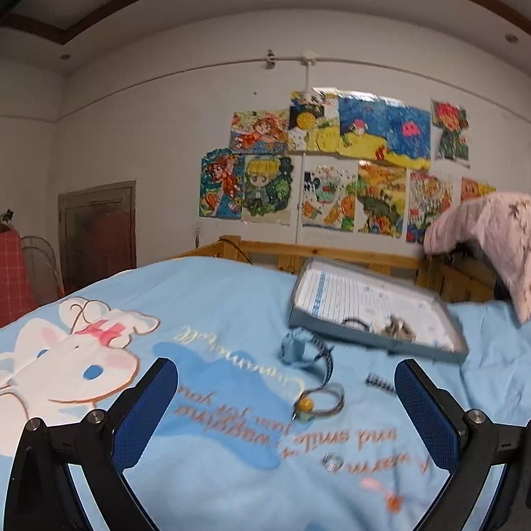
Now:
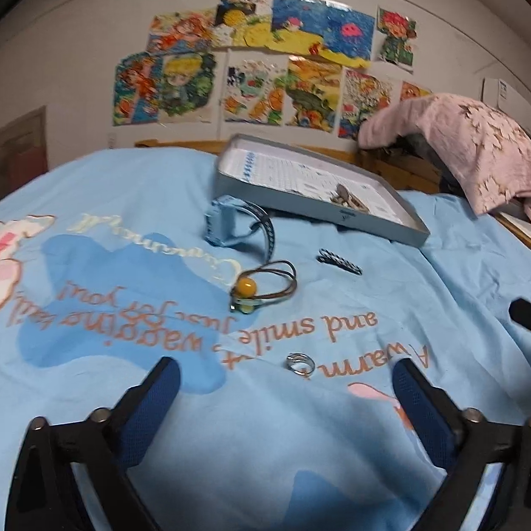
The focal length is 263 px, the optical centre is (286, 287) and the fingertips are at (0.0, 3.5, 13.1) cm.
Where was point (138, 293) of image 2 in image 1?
[226, 398]
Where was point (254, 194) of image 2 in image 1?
[320, 325]
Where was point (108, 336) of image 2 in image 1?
[206, 426]
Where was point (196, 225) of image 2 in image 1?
[274, 347]
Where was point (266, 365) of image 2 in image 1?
[309, 460]
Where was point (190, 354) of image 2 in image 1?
[260, 446]
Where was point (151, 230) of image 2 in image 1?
[238, 347]
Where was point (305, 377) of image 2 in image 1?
[334, 471]
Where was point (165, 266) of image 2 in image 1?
[247, 380]
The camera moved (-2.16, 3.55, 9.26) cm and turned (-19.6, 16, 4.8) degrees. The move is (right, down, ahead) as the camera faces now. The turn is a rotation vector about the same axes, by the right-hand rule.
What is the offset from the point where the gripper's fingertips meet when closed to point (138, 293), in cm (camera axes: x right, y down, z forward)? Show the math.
Match in image 1: (226, 398)
Lens distortion: too large to triangulate
Depth by eye ~ 18.2 cm
Right of the camera ~ -11.6 cm
Down from the camera ~ 0.5 cm
From the fingertips = (right, down, depth) - fingertips = (-11.6, 0.5, 18.2) - (0.0, 3.5, 13.1) = (-11.6, -3.0, 5.1) cm
Between the fingers? no
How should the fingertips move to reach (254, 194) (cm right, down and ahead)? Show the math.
Match in image 1: (320, 325)
Lens distortion: too large to triangulate
Depth by eye ~ 31.9 cm
Right of the camera ~ -4.2 cm
Down from the camera ~ -11.8 cm
From the fingertips = (right, down, depth) - fingertips = (-4.2, -11.8, 31.9) - (0.0, 3.5, 13.1) = (-4.2, -15.3, 18.8) cm
Between the fingers? no
